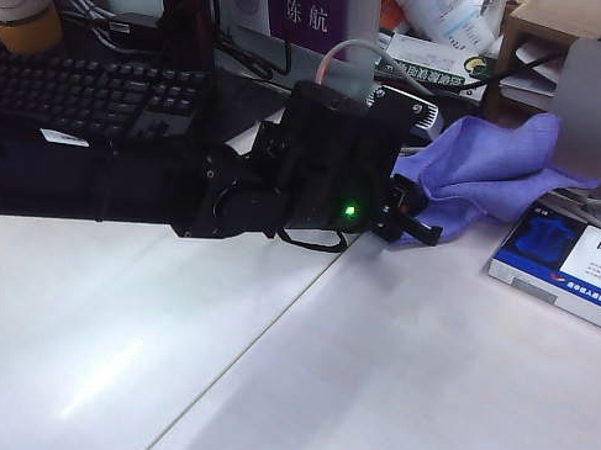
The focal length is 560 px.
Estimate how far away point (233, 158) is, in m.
0.409
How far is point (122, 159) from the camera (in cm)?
35.0
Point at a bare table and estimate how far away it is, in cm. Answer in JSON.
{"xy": [422, 408], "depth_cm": 44.8}
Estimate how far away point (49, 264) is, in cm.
57.2
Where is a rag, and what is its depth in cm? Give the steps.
Pixel: (496, 167)
Edge pixels: (471, 116), (516, 219)
Apparent span = √((516 - 471)² + (219 - 116)²) = 112 px
Actual span ≈ 11.9 cm
Distance = focal length × actual span / apparent span = 560 × 11.9 / 112 = 59.5 cm
